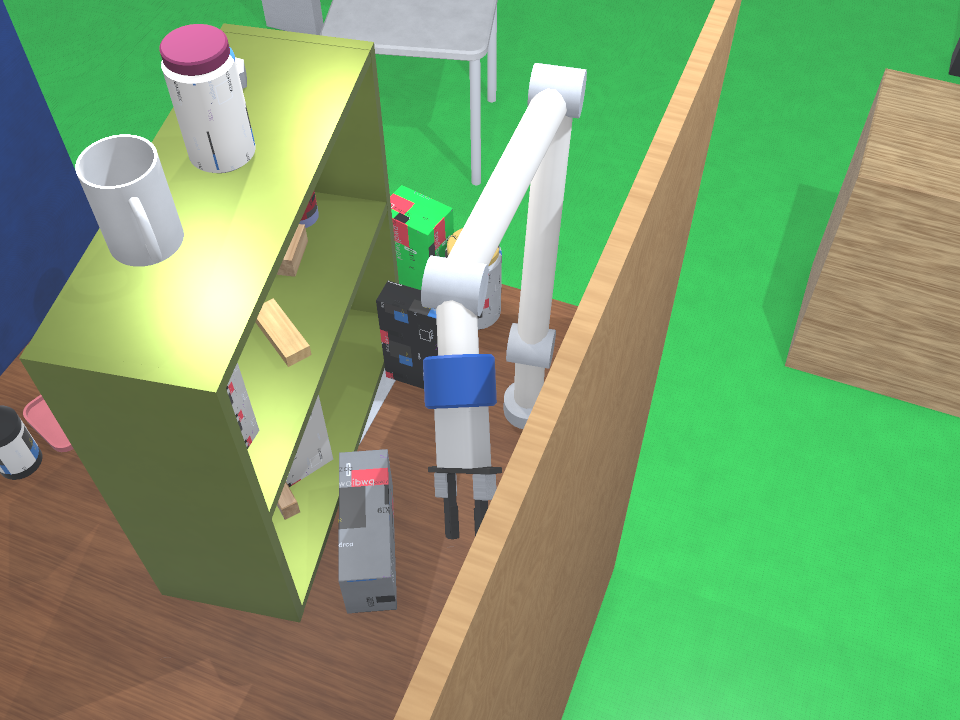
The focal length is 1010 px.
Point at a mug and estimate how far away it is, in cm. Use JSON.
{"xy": [130, 202], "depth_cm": 89.4}
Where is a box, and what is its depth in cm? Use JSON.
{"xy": [406, 332], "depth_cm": 139.0}
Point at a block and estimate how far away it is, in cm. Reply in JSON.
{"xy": [282, 333], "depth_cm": 119.9}
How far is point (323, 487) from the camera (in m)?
1.37
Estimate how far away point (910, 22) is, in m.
3.42
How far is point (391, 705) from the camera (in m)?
1.21
